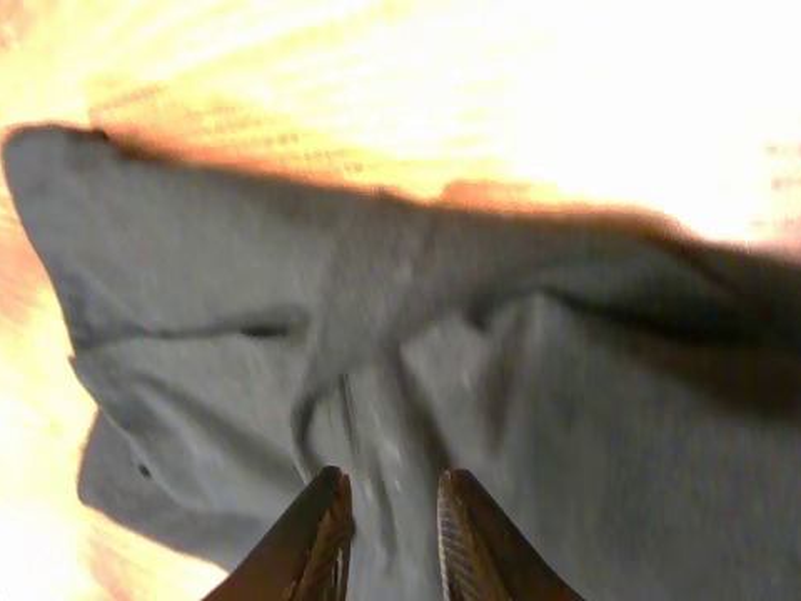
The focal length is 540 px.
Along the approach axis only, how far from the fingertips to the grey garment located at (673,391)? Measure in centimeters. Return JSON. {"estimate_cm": 4.0}
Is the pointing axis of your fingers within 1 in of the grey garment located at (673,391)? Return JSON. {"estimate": false}
